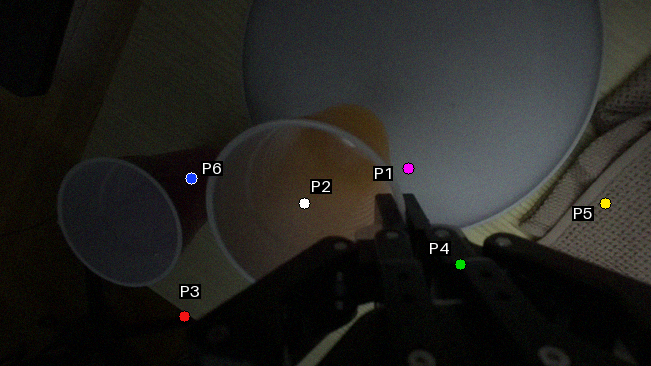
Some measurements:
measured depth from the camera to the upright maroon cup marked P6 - 273 mm
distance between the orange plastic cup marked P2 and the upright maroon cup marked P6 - 99 mm
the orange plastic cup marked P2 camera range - 226 mm
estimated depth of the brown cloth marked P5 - 276 mm
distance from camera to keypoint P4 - 102 mm
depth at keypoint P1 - 309 mm
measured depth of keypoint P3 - 1342 mm
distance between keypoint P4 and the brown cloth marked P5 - 242 mm
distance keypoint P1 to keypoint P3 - 1285 mm
